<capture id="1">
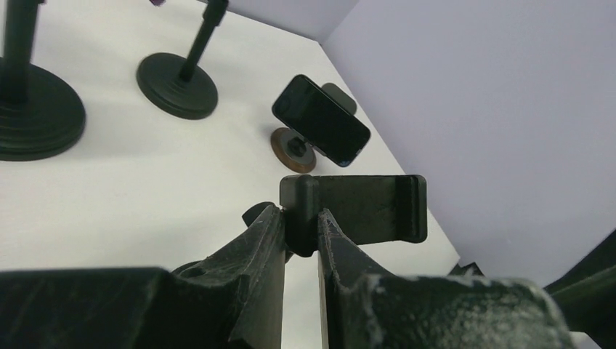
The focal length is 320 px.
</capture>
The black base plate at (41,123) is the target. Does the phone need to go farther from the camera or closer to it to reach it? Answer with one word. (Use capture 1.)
closer
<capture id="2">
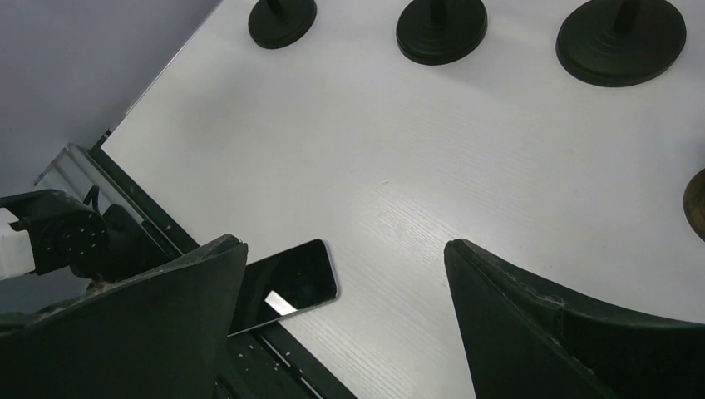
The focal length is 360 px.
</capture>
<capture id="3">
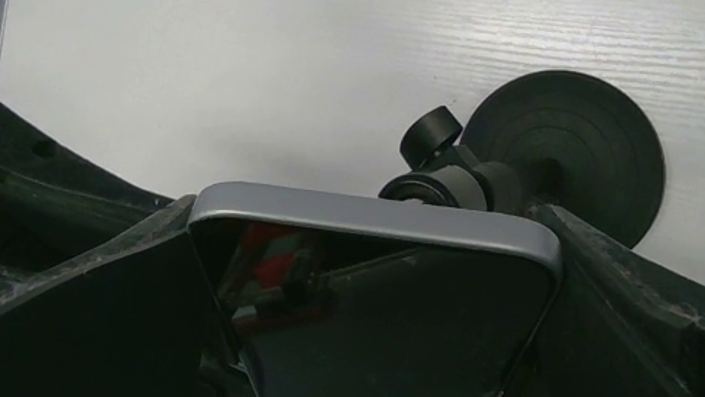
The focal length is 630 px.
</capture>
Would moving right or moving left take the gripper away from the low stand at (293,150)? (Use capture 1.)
right
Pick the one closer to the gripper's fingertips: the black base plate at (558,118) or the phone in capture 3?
the phone
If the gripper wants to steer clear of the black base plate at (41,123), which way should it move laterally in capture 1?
right
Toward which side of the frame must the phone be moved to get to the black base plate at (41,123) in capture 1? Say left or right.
left
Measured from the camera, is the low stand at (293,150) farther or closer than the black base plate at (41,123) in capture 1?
farther
